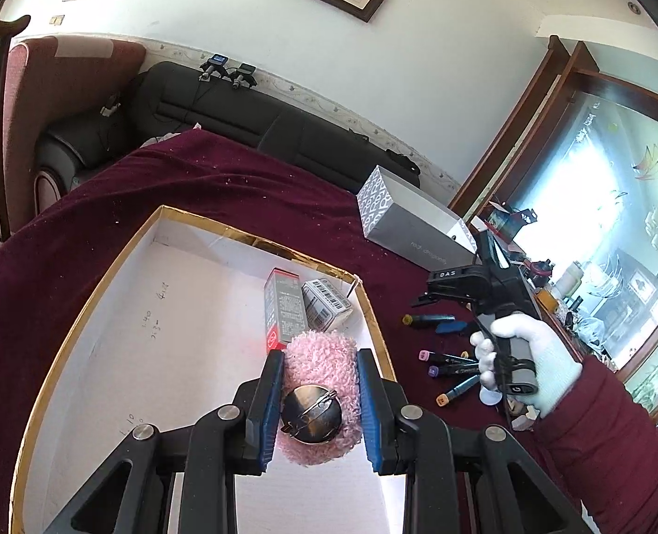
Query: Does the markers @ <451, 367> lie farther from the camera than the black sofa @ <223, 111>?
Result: No.
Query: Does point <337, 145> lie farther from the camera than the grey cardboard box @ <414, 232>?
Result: Yes.
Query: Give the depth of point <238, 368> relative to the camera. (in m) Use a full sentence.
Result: The camera sees point <238, 368> at a depth of 0.19 m.
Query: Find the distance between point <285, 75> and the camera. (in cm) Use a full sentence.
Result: Point <285, 75> lies at roughly 136 cm from the camera.
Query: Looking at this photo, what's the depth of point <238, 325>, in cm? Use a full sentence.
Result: Point <238, 325> is at a depth of 23 cm.
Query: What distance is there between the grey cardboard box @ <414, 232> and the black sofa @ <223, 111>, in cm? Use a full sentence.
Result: The direct distance between the grey cardboard box @ <414, 232> and the black sofa @ <223, 111> works out to 120 cm.
